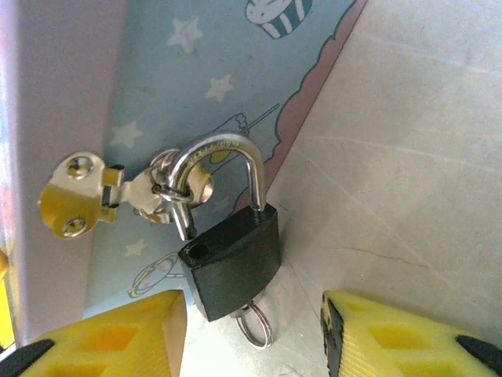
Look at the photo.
Question: What side-to-side motion aligns the claw with the pale blue tin near (204, 71), in inches?
Answer: Left: 0.4 inches.

